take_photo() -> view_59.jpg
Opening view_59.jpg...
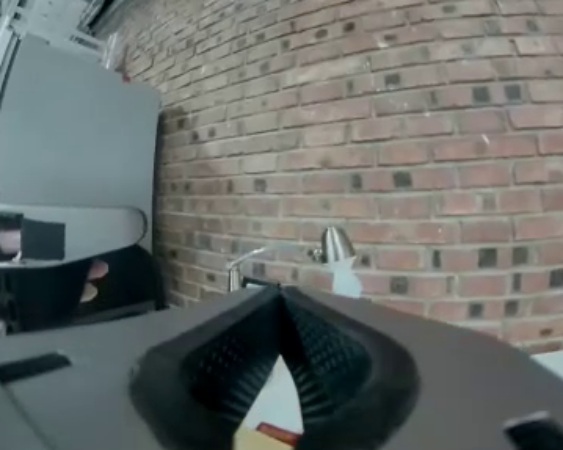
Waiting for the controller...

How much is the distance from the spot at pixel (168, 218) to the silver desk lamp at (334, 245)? about 65.2 cm
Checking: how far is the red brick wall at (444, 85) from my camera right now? about 39.9 cm
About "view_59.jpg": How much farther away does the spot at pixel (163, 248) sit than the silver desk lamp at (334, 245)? about 45.1 cm
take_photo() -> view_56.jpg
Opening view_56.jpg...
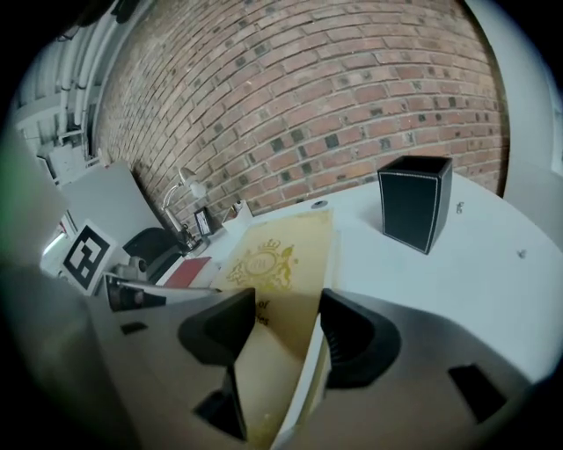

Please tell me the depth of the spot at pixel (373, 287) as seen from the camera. about 14.9 cm
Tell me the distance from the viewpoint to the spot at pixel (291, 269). about 10.9 cm
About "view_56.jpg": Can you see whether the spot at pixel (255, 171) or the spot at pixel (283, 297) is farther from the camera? the spot at pixel (255, 171)
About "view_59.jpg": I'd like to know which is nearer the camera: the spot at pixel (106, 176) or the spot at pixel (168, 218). the spot at pixel (106, 176)
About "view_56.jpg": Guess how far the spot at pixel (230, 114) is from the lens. about 38.3 cm
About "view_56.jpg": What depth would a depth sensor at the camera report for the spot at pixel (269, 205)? about 56.0 cm
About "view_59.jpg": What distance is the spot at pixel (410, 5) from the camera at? about 38.6 cm
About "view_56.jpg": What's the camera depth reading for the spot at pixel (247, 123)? about 39.5 cm
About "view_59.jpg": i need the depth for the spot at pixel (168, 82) about 78.0 cm
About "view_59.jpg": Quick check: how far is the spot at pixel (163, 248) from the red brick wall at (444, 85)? about 99.0 cm
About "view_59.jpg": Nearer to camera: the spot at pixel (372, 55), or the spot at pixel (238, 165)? the spot at pixel (372, 55)
